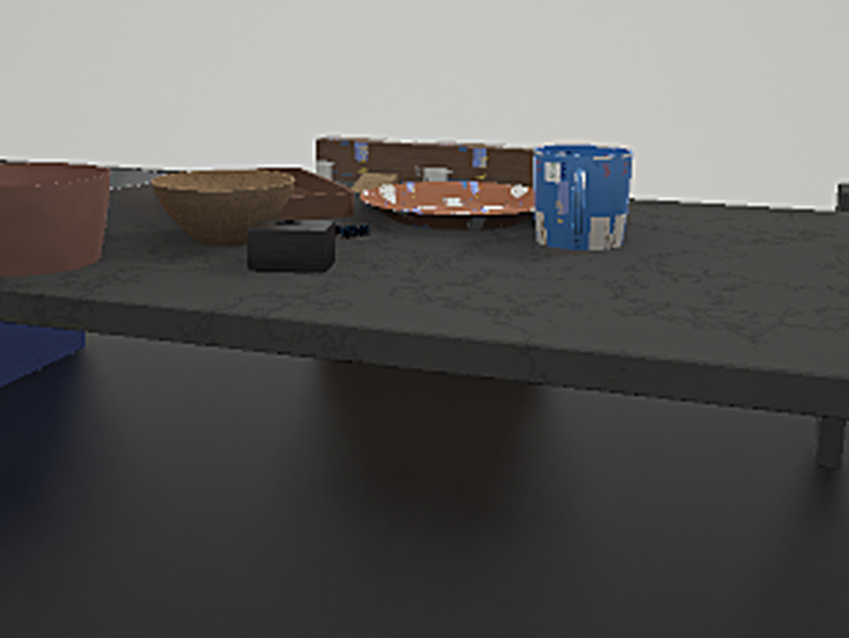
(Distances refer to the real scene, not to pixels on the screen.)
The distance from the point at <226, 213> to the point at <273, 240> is 3.5 in.
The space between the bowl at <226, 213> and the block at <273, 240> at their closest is 1.2 in.
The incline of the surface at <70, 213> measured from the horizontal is 81°.
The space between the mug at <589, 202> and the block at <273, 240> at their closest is 8.5 in.
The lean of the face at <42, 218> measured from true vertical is 9°.
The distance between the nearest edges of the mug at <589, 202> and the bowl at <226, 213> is 9.5 in.
